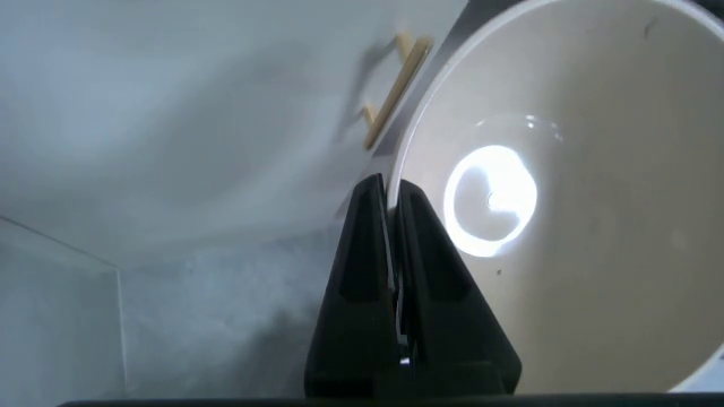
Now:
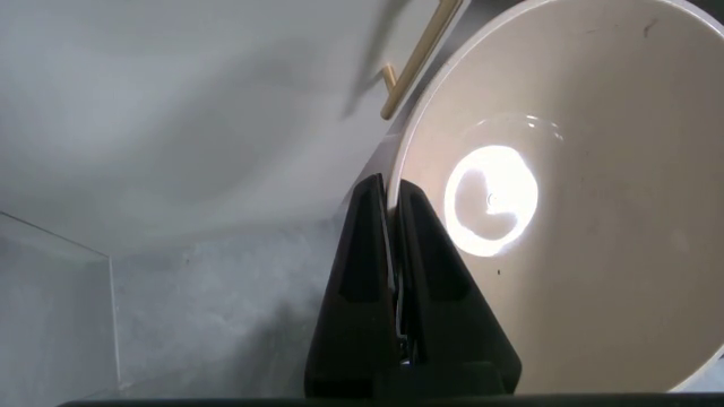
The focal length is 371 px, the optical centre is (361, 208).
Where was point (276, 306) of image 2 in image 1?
[274, 313]
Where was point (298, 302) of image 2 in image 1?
[295, 309]
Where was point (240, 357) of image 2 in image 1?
[240, 362]
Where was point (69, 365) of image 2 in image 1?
[79, 368]
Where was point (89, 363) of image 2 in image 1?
[97, 367]
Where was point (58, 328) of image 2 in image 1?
[69, 333]
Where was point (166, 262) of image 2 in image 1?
[170, 271]
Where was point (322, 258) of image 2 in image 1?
[319, 266]
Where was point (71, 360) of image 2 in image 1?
[81, 363]
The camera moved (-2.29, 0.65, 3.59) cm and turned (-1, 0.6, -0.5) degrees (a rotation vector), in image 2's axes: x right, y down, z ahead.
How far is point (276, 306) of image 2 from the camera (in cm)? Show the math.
Same point in image 1: (274, 313)
Lens distortion: small
With the camera's turn undone = (274, 313) rotated by (1, -0.6, 0.5) degrees = (269, 306)
Shift in x = 269 - 276 = -7 px, too small to triangulate
Depth ~ 79.5 cm
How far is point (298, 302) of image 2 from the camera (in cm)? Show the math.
Same point in image 1: (295, 309)
Lens distortion: small
With the camera's turn undone = (295, 309) rotated by (1, -0.6, 0.5) degrees = (290, 302)
Shift in x = 290 - 298 = -8 px, too small to triangulate
Depth ~ 81.1 cm
